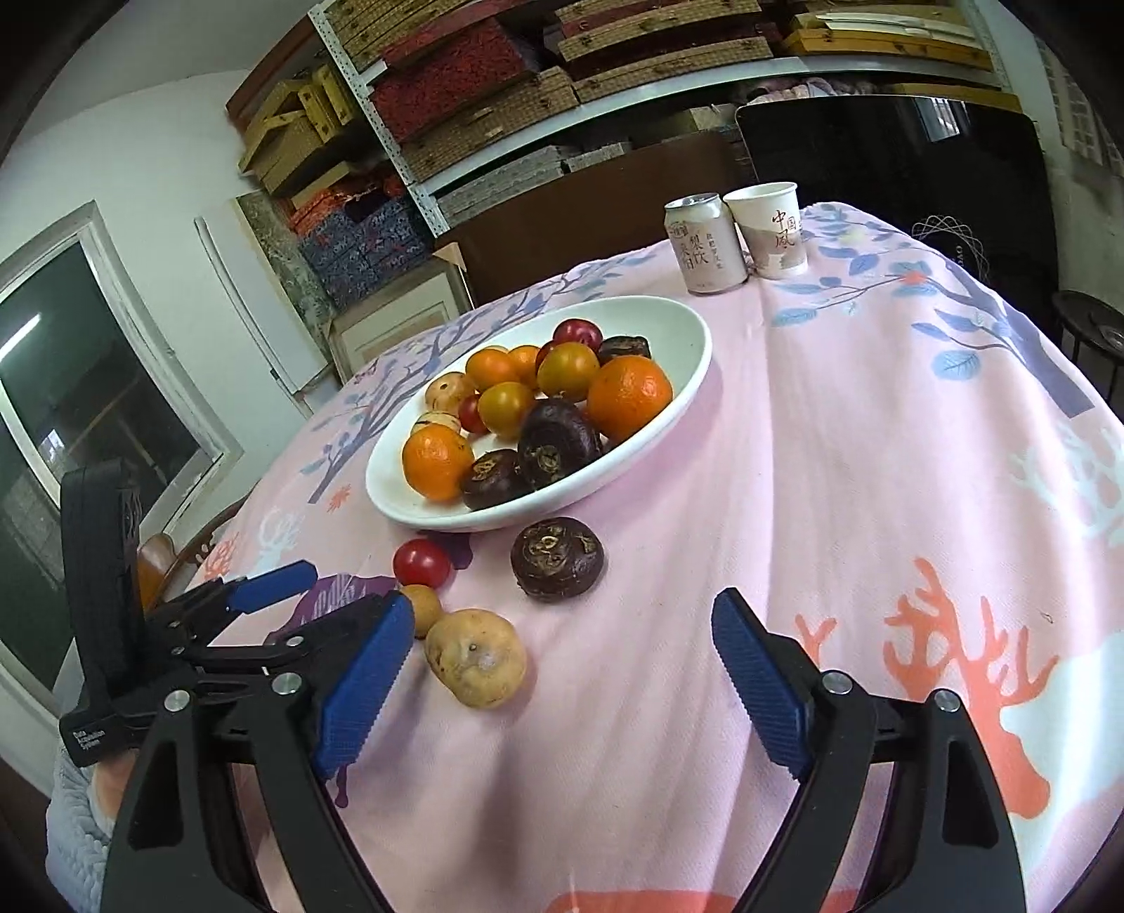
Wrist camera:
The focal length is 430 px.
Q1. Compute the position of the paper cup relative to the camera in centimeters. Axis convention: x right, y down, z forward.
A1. (17.3, -23.0, 28.9)

